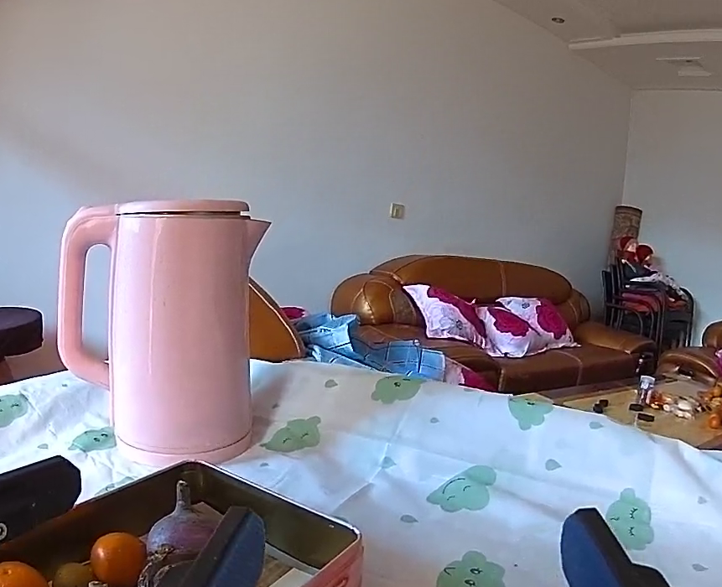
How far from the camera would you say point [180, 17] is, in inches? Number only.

89.6

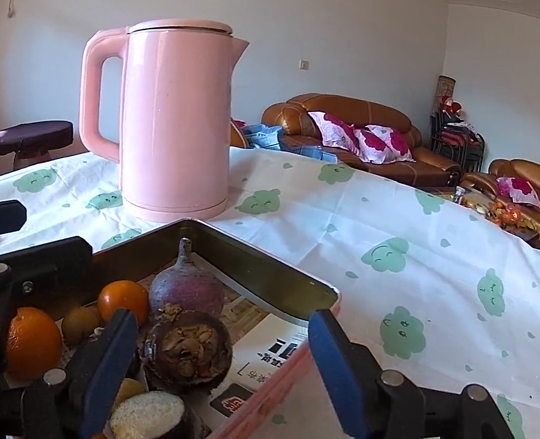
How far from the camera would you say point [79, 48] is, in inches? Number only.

67.9

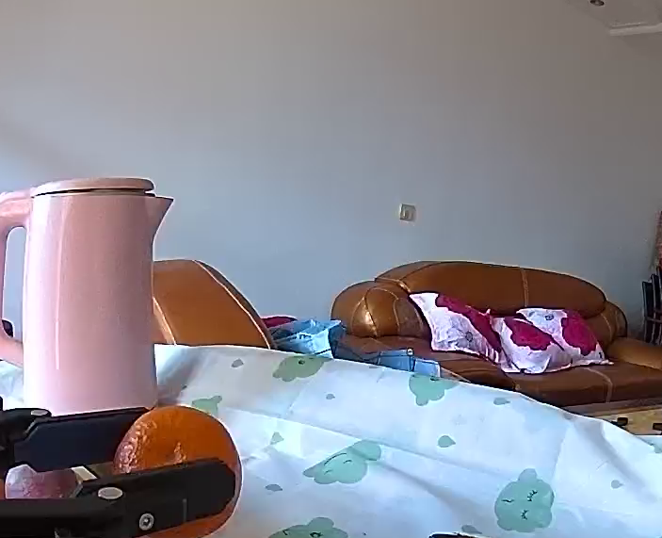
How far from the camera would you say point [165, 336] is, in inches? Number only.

56.1

